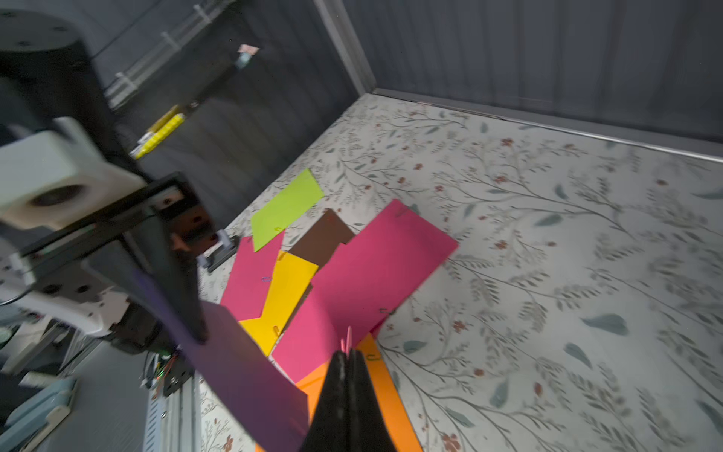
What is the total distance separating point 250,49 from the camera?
0.539m

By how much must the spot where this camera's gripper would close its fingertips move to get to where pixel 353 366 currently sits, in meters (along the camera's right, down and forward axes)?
(0.001, -0.006, -0.012)

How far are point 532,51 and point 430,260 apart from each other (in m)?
0.348

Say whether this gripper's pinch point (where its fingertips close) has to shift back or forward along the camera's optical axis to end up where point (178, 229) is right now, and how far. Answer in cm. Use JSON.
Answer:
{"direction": "forward", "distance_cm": 10.3}

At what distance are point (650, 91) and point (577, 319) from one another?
0.987 ft

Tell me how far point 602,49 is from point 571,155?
131 millimetres

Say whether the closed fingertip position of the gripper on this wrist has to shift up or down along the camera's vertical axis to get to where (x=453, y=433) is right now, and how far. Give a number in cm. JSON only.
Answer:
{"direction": "down", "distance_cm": 14.5}

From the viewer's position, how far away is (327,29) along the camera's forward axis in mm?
707

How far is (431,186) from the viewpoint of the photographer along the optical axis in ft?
1.448

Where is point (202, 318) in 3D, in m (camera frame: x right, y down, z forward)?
(-0.101, 0.061, 0.173)

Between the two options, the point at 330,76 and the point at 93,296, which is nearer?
the point at 93,296

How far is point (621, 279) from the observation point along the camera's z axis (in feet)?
0.820

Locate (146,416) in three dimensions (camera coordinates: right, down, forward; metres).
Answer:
(-0.390, 0.348, 0.484)

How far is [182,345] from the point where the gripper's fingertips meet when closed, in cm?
11.0

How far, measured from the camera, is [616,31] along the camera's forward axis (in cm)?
31.1

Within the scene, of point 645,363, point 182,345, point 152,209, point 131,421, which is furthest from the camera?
point 131,421

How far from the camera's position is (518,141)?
0.401m

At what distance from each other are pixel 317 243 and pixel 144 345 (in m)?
0.380

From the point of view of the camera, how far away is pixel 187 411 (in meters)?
0.441

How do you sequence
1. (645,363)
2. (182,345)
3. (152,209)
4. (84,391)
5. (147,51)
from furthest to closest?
(84,391)
(147,51)
(645,363)
(152,209)
(182,345)

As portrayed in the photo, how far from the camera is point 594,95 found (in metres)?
0.371

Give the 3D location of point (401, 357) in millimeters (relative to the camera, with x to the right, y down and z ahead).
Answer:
(64, 157, 314)

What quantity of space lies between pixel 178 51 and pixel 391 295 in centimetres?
66.9

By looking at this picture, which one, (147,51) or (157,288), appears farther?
(147,51)

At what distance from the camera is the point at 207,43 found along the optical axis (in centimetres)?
58.7

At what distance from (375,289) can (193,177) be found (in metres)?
0.622

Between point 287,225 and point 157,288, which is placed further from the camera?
point 287,225
